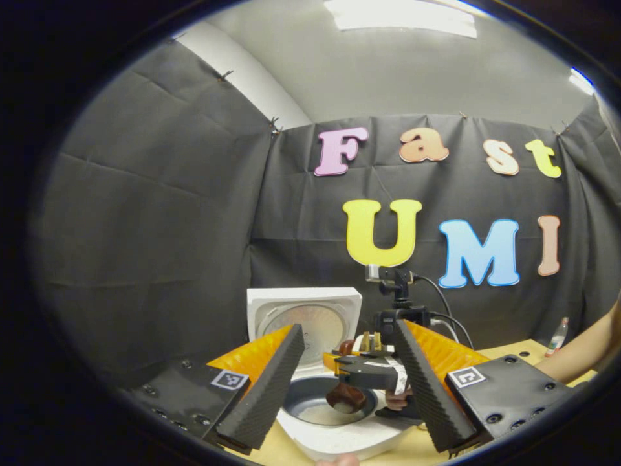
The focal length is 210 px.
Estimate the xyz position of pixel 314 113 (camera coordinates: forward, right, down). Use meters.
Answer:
(2.381, -0.031, -1.834)

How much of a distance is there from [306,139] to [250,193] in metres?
0.496

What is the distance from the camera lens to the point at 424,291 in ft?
2.338

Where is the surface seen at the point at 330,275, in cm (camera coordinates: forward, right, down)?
(88.9, 8.6, 21.2)

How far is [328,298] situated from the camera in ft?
1.292

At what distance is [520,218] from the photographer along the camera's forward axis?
1.805ft

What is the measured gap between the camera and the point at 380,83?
160.4 cm

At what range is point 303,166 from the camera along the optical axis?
3.600 feet

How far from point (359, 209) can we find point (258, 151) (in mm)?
739

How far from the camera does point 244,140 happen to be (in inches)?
40.61

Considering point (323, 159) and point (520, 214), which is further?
point (323, 159)

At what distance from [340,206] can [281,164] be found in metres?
0.499

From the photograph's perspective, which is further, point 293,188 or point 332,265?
point 293,188

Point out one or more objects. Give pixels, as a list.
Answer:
- wooden table [517,353]
- small bottle [557,336]
- wooden spoon [345,396]
- forearm [584,353]

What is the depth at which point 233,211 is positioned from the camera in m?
0.989

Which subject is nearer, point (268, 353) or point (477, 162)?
point (268, 353)

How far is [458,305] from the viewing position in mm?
630

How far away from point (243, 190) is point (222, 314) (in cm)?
71.7
